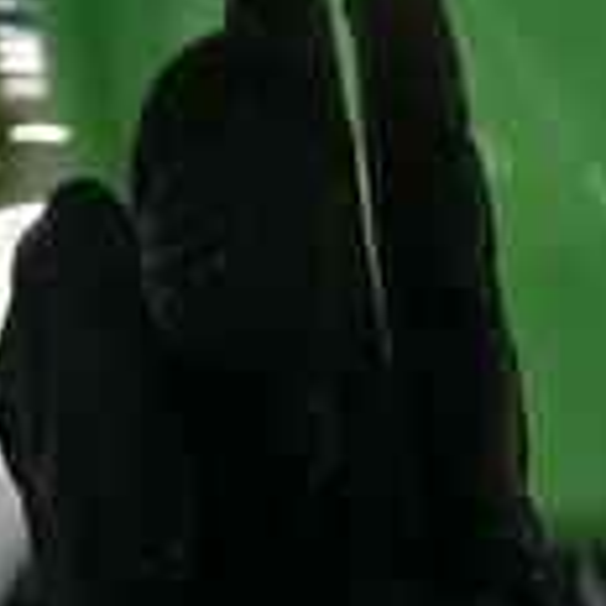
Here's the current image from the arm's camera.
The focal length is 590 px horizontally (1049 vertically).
is the surface at x=13, y=545 more distant from the lens than the surface at x=154, y=54
=> Yes
Give the depth of the surface at x=117, y=28 relative to the camera.
=> 1.26 meters
please estimate depth for the surface at x=525, y=201
=> 1.18 meters
Camera-to-surface at x=91, y=18 range?
=> 1.24 meters
From this vantage point, how far off is the surface at x=572, y=347?
=> 1.23 meters
From where this photo was taken, how far away is the surface at x=7, y=49?
=> 2.61 meters
